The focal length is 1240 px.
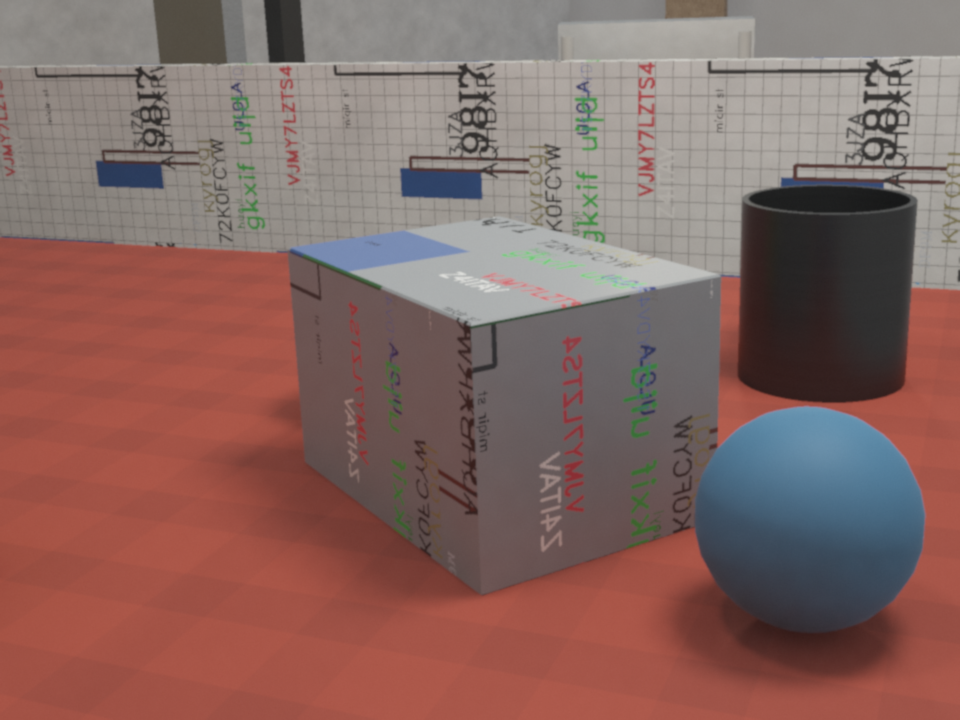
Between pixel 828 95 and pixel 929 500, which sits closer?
pixel 929 500

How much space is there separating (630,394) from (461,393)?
62 mm

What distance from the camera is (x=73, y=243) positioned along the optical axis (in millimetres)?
988

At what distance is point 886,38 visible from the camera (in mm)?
3287

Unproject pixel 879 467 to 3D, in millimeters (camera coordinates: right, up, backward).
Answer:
(112, -30, -346)

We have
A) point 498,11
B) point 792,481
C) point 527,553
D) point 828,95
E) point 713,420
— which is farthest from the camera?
point 498,11

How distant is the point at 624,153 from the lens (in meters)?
1.032

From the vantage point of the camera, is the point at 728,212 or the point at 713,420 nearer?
the point at 713,420

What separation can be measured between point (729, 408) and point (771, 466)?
21.9 cm

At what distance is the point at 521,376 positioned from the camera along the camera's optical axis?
0.389m

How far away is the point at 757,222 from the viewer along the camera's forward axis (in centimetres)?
56.5

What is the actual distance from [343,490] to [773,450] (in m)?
0.194

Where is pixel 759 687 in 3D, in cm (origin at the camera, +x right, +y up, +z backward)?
(7.8, -9.1, -34.5)

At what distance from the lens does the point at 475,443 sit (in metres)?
0.385

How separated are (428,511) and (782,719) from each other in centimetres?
14.2

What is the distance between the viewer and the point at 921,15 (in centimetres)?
319.0

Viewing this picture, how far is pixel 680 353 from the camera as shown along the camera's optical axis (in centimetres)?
42.1

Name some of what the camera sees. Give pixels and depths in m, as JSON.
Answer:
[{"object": "mug", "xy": [825, 291], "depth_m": 0.552}]
